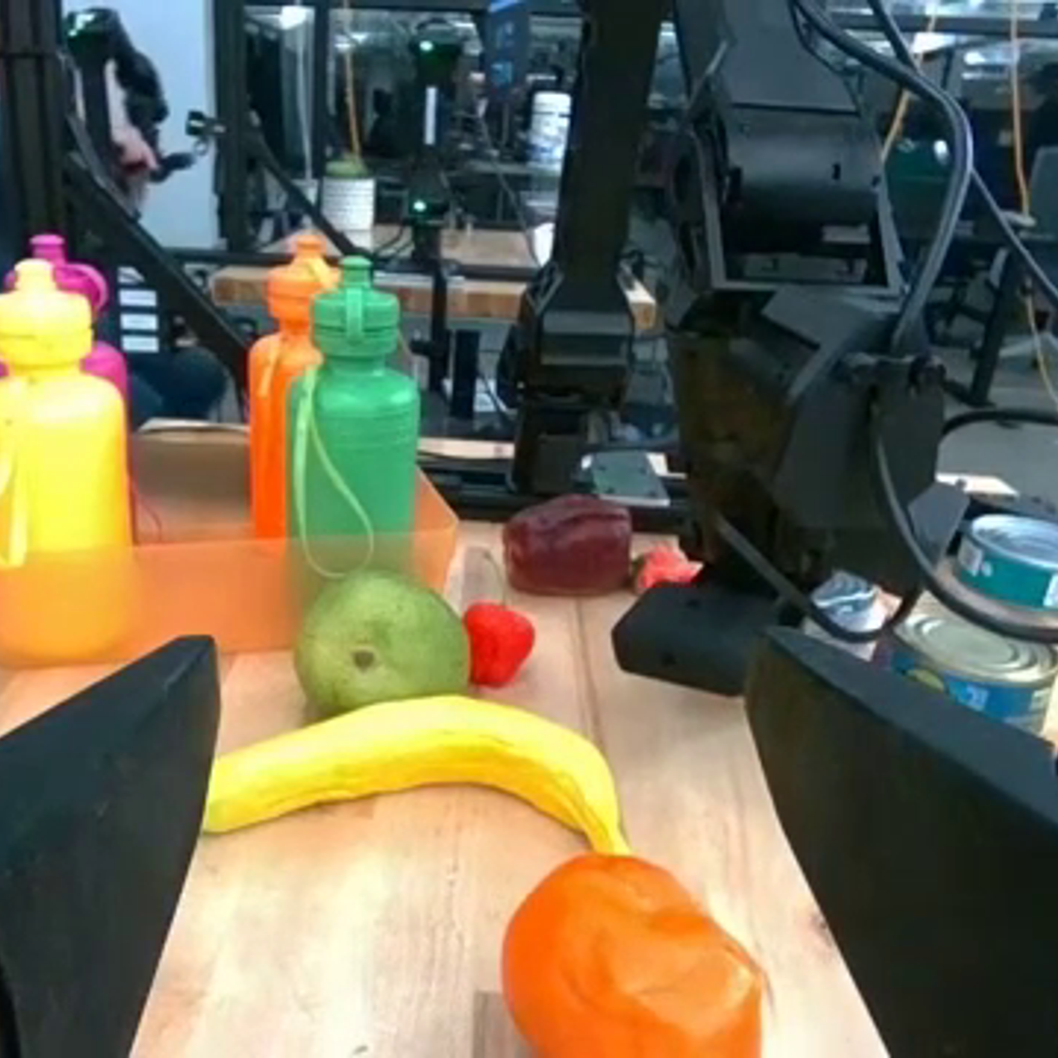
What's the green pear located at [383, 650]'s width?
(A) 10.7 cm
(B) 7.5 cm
(B) 7.5 cm

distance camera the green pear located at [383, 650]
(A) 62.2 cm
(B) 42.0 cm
(B) 42.0 cm

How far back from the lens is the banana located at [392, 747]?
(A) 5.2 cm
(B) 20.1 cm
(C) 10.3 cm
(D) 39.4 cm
(D) 39.4 cm

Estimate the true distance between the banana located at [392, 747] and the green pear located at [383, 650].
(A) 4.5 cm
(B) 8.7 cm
(A) 4.5 cm

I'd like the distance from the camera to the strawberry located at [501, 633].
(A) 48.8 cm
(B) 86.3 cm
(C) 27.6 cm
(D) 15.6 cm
(A) 48.8 cm

